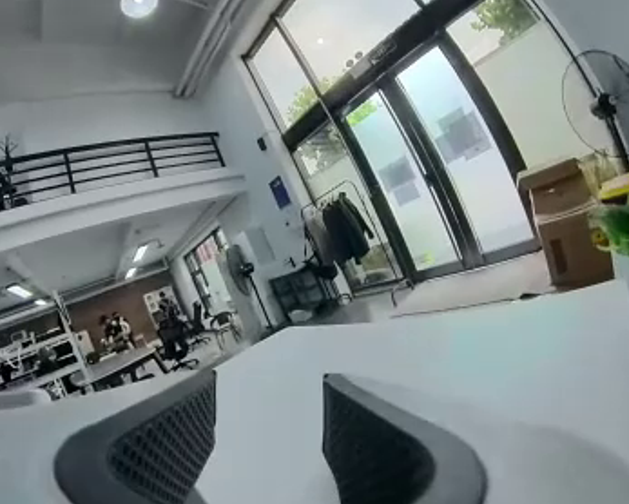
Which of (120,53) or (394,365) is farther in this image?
(120,53)

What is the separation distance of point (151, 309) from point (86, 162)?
164.28 inches

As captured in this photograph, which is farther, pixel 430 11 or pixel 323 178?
pixel 323 178

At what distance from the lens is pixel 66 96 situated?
9.638ft

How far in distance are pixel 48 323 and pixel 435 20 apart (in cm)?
1010.4

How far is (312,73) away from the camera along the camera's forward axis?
10.975 feet

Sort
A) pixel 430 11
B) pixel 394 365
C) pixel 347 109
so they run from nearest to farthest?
pixel 394 365, pixel 430 11, pixel 347 109

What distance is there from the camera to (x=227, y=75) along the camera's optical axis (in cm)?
399.2

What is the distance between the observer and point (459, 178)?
8.968ft

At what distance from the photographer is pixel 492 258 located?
9.003ft

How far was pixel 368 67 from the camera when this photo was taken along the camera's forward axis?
2.822 m

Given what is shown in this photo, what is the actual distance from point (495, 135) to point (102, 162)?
4947 millimetres

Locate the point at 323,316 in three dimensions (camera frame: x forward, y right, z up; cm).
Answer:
(375.3, 13.3, -88.3)

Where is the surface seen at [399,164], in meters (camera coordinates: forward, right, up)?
(3.093, 1.003, 1.007)

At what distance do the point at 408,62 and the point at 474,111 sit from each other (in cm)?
86.9

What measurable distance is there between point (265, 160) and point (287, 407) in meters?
4.006

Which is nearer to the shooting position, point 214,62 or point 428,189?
point 428,189

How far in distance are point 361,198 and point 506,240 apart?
1.691m

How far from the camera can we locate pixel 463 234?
9.463 ft

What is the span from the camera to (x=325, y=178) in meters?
3.820

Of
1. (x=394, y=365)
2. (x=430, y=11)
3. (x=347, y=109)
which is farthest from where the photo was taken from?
(x=347, y=109)

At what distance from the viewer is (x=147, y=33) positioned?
354.8cm

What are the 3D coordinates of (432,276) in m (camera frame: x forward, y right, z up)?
(3.269, 1.426, -0.297)
